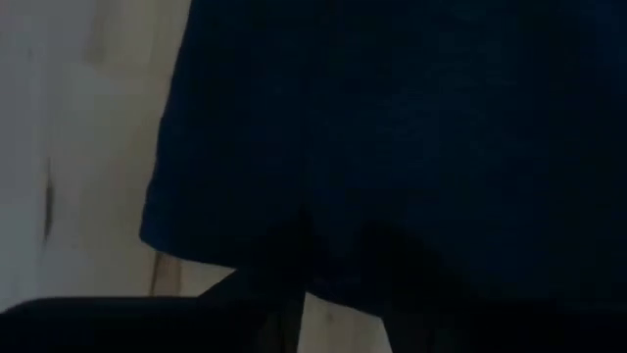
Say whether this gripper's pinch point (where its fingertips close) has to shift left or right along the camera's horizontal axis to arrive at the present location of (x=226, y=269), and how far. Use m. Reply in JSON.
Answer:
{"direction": "left", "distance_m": 0.042}

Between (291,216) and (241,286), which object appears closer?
(241,286)

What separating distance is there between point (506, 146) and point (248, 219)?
0.091 metres

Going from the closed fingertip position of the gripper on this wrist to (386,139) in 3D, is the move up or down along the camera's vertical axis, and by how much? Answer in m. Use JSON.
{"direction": "up", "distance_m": 0.033}

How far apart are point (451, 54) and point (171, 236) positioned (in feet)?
0.368

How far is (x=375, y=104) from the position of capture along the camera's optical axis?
107mm

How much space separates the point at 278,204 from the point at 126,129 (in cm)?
5.7

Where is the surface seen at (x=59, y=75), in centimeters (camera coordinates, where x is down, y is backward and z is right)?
(-3.4, -10.3, -8.5)

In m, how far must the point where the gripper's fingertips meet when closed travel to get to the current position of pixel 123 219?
0.077

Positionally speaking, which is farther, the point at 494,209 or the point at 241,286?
the point at 494,209

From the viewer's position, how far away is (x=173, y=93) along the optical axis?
10.5cm

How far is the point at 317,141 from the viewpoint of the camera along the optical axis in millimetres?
107

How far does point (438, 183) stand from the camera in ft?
0.352

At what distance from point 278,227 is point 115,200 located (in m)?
0.058

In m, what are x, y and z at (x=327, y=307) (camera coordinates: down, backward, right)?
(0.046, -0.114, 0.004)

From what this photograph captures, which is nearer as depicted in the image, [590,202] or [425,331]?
[425,331]

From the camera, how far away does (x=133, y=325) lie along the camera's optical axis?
0.114 ft

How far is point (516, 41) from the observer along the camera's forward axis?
0.343 ft

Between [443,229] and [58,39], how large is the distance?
142 mm

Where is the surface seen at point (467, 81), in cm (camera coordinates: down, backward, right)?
(-3.3, -10.6, 5.1)

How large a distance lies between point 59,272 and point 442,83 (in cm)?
14.6

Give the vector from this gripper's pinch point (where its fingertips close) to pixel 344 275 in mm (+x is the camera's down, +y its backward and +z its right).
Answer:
(13, 3, -1)

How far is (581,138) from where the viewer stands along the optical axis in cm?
10.6

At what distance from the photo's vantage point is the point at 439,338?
62 millimetres

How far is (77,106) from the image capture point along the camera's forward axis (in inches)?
4.12
